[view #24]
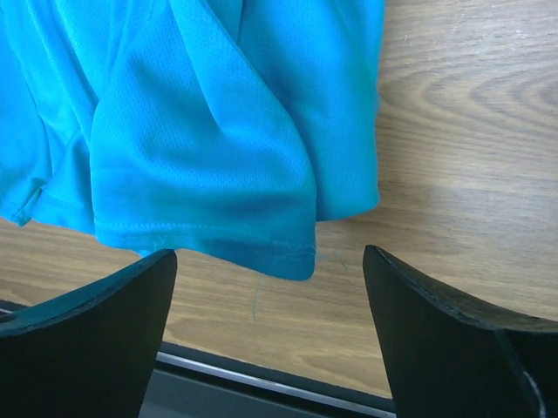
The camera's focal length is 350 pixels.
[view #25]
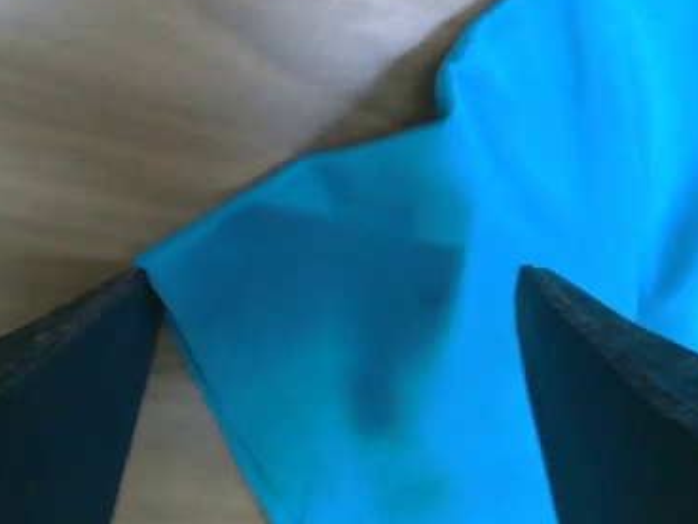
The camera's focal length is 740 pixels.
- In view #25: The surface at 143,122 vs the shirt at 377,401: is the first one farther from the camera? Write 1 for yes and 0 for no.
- 0
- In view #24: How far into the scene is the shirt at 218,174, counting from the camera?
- 13.6 centimetres
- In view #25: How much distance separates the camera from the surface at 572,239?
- 17.8 centimetres
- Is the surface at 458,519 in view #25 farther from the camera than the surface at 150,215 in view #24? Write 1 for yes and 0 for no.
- 1
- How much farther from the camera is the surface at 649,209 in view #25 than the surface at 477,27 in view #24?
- 4.0 centimetres
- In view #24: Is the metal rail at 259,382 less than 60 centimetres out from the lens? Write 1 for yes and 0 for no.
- 1
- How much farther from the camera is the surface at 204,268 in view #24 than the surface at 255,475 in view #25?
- 5.6 centimetres
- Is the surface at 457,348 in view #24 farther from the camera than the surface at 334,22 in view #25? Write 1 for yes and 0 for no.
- 0
